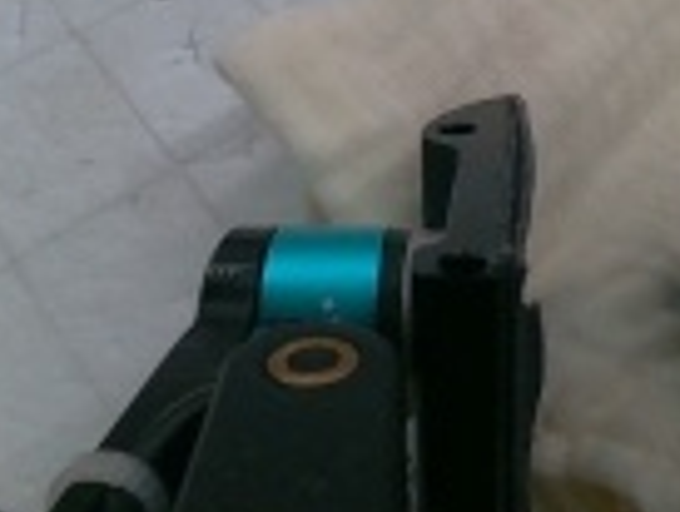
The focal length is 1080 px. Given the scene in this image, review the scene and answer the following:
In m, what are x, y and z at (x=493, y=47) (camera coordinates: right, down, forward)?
(0.017, -0.023, 0.118)

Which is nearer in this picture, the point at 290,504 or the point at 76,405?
the point at 290,504

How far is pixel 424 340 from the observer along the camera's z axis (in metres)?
0.07

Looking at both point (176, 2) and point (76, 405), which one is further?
point (176, 2)

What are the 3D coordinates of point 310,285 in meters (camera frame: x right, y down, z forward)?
(-0.002, 0.002, 0.083)

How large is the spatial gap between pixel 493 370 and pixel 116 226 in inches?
2.44

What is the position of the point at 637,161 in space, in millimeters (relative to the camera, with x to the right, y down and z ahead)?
(32, -10, 112)

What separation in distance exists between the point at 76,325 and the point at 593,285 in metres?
0.05

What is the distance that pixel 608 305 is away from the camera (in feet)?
0.32

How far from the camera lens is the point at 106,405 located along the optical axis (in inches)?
4.49

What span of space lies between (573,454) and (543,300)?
16mm

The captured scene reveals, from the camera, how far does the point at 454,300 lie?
0.07 metres

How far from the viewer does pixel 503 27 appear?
0.12m

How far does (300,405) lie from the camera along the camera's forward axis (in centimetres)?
6.7

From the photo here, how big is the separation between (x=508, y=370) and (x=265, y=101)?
5.6 centimetres

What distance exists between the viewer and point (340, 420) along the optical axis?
66 mm

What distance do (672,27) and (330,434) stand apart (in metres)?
0.08

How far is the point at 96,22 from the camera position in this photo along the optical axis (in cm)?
13.7

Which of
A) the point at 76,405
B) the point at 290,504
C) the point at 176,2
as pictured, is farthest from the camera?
the point at 176,2

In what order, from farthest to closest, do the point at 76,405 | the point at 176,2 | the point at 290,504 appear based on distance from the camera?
the point at 176,2 → the point at 76,405 → the point at 290,504

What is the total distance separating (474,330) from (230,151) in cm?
5.9

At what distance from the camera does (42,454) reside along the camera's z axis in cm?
11.2
